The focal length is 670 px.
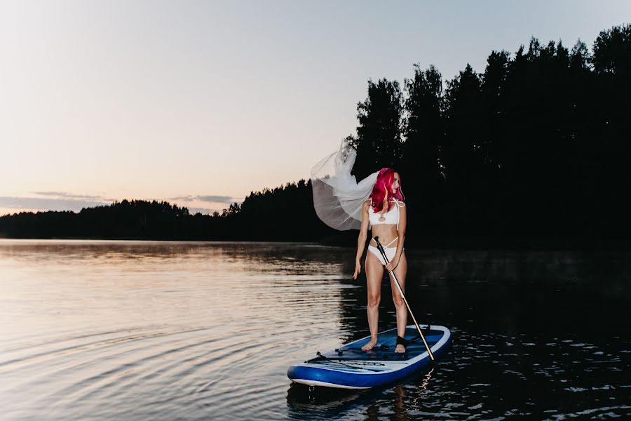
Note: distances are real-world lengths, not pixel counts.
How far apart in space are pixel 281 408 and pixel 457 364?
4172mm

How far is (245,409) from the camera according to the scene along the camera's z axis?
28.1 feet

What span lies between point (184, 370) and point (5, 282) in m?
23.1

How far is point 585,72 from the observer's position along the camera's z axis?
78.4 m

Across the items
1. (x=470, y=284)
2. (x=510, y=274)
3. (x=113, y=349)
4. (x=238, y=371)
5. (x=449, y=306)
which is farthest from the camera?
(x=510, y=274)

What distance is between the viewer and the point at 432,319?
711 inches

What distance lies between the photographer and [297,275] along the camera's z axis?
1400 inches

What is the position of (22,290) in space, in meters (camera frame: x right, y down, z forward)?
(-11.53, 3.13, 26.52)

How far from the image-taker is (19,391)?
9.67 meters

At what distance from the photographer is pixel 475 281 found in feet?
105

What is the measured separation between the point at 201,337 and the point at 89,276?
2228 cm

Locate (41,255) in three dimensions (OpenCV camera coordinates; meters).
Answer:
(-28.83, 4.68, 70.88)

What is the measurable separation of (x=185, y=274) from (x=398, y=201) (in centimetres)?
2698

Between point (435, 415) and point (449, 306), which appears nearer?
point (435, 415)

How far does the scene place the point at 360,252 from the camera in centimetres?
1148

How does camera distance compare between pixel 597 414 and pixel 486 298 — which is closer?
pixel 597 414

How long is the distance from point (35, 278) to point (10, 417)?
2714cm

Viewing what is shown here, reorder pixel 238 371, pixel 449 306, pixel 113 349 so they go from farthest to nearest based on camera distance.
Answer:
pixel 449 306, pixel 113 349, pixel 238 371

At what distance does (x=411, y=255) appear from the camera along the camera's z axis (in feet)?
215

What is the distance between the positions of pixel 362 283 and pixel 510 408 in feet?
73.4

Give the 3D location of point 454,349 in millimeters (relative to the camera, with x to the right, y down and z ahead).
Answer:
(2733, 2719, 13250)

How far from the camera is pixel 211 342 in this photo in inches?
543

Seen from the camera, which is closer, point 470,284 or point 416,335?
point 416,335
